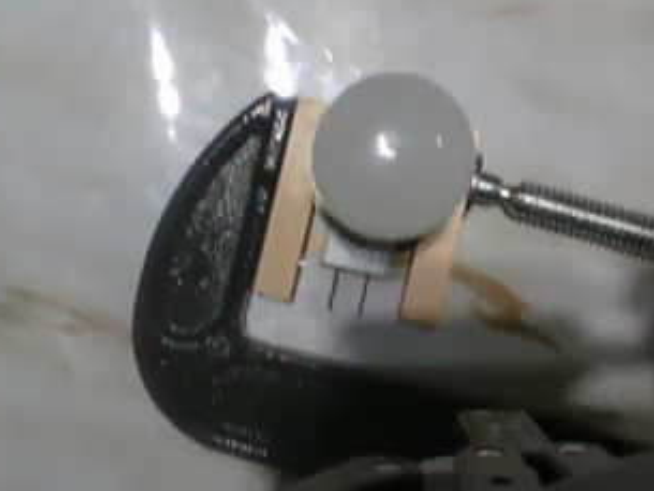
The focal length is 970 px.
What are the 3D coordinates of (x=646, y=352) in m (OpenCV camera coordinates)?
(0.129, 0.043, 0.394)

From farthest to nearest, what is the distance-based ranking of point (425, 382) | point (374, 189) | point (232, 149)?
point (425, 382)
point (232, 149)
point (374, 189)

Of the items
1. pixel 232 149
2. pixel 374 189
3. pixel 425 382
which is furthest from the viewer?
pixel 425 382

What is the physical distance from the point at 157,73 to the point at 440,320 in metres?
0.151

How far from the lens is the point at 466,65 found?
387 millimetres

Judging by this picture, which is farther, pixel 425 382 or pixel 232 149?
pixel 425 382

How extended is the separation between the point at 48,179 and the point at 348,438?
157 mm

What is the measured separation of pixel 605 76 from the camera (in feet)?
1.272

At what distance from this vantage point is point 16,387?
0.390m

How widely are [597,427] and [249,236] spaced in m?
0.161

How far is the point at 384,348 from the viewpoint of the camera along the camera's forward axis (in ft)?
1.287

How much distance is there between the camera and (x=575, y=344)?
0.394 meters

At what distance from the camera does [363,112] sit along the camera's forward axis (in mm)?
275

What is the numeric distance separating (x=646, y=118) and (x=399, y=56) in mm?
102

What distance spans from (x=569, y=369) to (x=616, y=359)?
0.77 inches

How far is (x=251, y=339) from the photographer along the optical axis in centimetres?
38.3

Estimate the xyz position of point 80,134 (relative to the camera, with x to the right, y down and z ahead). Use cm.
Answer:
(-9.8, -4.4, 38.5)

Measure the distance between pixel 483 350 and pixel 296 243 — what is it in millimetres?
90

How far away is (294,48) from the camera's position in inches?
15.18

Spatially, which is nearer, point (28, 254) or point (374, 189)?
point (374, 189)

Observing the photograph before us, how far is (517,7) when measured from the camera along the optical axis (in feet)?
1.265

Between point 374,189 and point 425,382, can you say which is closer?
point 374,189

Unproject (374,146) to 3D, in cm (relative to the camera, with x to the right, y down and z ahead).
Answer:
(1.3, -2.8, 27.5)
